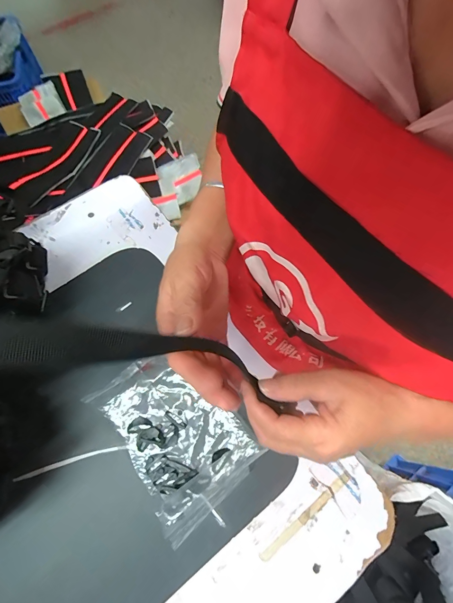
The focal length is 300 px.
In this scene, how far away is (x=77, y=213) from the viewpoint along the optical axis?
46.3cm

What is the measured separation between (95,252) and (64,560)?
37.2 cm

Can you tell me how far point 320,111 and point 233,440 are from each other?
1.109 ft

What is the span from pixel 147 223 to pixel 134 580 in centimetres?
44.1

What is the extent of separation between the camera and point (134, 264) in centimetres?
44.1

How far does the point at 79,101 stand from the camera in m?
0.973

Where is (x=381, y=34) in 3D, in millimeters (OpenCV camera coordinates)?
(71, -122, 139)

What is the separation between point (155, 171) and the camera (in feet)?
3.025

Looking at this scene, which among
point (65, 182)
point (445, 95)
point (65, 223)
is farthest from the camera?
point (65, 182)

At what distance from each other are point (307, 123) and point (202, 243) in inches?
5.24

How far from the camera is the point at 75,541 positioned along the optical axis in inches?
13.46

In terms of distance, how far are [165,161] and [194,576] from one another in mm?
956

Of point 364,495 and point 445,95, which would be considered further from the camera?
point 364,495

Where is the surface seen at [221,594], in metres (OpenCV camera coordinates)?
(-0.005, 0.309, 0.318)

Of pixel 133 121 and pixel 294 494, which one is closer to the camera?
pixel 294 494

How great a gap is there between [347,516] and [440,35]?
0.419 meters

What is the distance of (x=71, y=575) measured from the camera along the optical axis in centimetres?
33.1

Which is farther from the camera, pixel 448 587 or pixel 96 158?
pixel 96 158

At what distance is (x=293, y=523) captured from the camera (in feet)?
1.114

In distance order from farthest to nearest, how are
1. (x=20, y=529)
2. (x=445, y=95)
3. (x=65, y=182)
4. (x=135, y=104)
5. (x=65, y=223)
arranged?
(x=135, y=104)
(x=65, y=182)
(x=65, y=223)
(x=20, y=529)
(x=445, y=95)

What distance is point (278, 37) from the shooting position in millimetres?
183

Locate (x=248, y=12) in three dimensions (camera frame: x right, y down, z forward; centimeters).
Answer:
(1.4, -18.3, 19.2)

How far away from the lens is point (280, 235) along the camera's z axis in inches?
9.16
